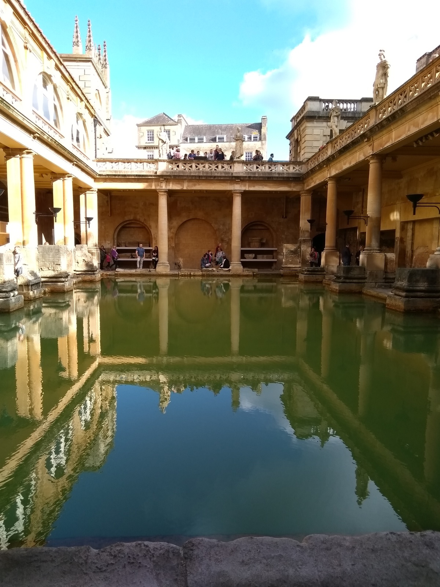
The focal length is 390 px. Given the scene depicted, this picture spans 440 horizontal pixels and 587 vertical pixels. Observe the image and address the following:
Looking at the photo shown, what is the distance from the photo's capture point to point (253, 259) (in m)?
23.1

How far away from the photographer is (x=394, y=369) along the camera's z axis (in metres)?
4.92

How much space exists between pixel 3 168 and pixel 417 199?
16.3 m

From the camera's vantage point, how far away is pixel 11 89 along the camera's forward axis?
10.2m

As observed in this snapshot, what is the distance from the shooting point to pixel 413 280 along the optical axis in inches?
350

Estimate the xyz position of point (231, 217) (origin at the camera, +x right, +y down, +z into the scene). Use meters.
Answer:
(0.71, -4.84, 24.48)

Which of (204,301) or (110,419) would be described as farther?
(204,301)

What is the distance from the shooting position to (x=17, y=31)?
417 inches

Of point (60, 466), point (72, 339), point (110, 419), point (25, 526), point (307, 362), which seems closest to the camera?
point (25, 526)

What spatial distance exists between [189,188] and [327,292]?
33.2 feet

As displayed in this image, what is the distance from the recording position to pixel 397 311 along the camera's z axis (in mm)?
9016

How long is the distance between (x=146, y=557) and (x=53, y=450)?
1492 mm

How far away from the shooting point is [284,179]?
20234 millimetres

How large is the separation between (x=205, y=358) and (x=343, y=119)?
20203mm

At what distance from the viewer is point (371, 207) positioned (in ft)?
40.6

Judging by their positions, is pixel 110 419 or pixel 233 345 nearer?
pixel 110 419

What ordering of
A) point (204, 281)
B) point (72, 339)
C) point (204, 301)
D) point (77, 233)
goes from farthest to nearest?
point (77, 233) > point (204, 281) > point (204, 301) > point (72, 339)

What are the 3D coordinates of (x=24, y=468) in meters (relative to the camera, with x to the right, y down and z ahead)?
(-1.36, 1.22, 2.69)

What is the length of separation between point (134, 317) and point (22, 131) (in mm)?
6653

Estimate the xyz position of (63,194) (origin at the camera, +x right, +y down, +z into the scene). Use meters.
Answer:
(-6.13, -3.88, 15.10)

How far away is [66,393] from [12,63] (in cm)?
1092

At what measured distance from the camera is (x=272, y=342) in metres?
6.28

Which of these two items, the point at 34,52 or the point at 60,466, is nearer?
the point at 60,466
